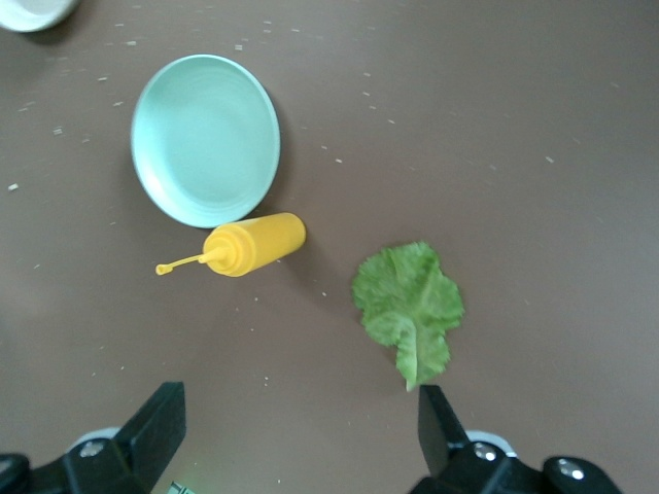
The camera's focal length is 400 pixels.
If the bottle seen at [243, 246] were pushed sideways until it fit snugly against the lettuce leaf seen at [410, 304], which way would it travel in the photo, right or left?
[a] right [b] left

[a] right

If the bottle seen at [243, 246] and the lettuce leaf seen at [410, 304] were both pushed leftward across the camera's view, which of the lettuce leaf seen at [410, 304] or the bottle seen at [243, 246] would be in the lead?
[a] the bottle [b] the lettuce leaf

[a] the bottle

